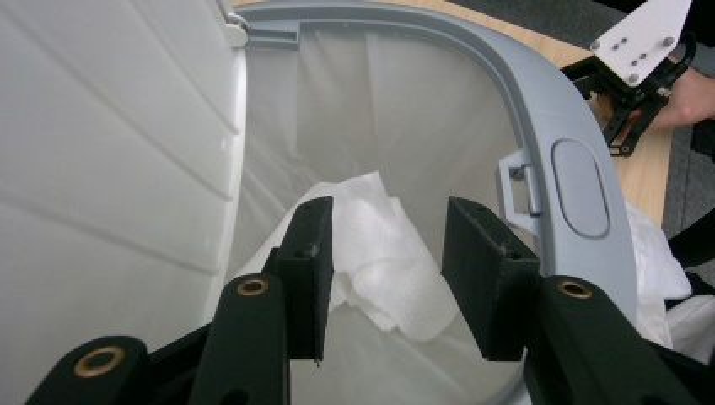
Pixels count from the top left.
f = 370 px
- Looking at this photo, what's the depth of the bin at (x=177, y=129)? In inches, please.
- ~5.0 inches
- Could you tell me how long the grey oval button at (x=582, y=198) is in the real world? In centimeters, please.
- ~4.0 centimeters
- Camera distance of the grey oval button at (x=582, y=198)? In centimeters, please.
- ~14.0 centimeters
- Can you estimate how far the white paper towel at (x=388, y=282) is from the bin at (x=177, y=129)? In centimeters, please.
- ~13.1 centimeters
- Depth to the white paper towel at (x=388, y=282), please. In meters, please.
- ~0.203 meters
